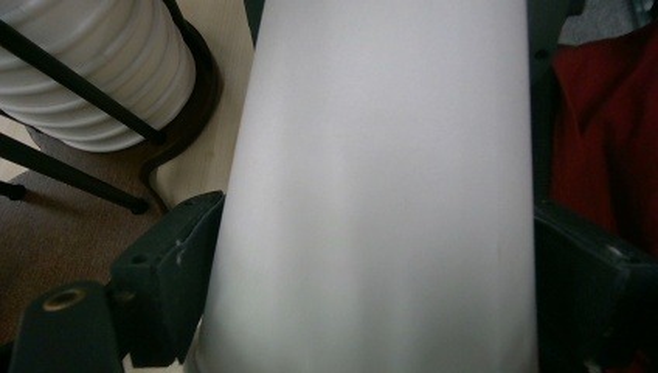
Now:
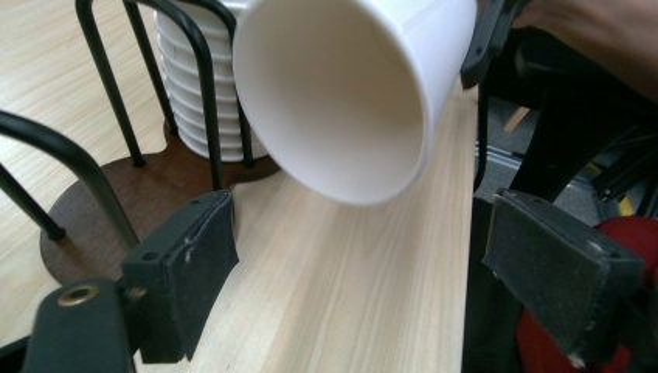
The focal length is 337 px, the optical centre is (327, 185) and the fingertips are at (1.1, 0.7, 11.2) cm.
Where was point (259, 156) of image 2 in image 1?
[164, 124]
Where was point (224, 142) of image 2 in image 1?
[106, 130]
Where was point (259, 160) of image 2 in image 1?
[169, 128]
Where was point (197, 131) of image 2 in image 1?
[70, 131]
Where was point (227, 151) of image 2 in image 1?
[118, 137]
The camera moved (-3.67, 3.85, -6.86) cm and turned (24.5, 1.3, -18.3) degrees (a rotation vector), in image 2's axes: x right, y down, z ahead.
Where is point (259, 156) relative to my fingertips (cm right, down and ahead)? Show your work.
Same point in image 1: (164, 124)
Lens distortion: small
With the camera's turn undone = (164, 124) rotated by (-24.5, -1.3, 18.3) degrees = (162, 218)
Disparity in x = 162 - 259 = -97 px
Pixels from centre = 162 - 327 = -165 px
Depth = (focal length · move right - pixels from centre · move ahead) / disparity = (337 · (-3.67) - (-165) · (-6.86)) / (-97) = (-1236.79 - 1131.9) / (-97) = -2368.69 / (-97) = 24.4 cm
Right of the camera = (x - centre x) · depth / focal length = (259 - 327) · 24.4 / 337 = -4.9 cm
Down from the camera = (y - centre y) · depth / focal length = (156 - 185) · 24.4 / 337 = -2.1 cm
From the fingertips = (right, down, depth) - fingertips = (-4.9, -2.1, 24.4) - (1.1, 0.7, 11.2) = (-6.0, -2.8, 13.2) cm
Is that point where the fingertips would close? no
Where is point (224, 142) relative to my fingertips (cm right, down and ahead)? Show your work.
Same point in image 1: (106, 130)
Lens distortion: small
With the camera's turn undone = (106, 130) rotated by (-24.5, -1.3, 18.3) degrees = (105, 205)
Disparity in x = 105 - 224 = -119 px
Pixels from centre = 105 - 327 = -222 px
Depth = (focal length · move right - pixels from centre · move ahead) / disparity = (337 · (-3.67) - (-222) · (-6.86)) / (-119) = (-1236.79 - 1522.92) / (-119) = -2759.71 / (-119) = 23.2 cm
Right of the camera = (x - centre x) · depth / focal length = (224 - 327) · 23.2 / 337 = -7.1 cm
Down from the camera = (y - centre y) · depth / focal length = (142 - 185) · 23.2 / 337 = -3.0 cm
From the fingertips = (right, down, depth) - fingertips = (-7.1, -3.0, 23.2) - (1.1, 0.7, 11.2) = (-8.2, -3.7, 12.0) cm
Is that point where the fingertips would close? no
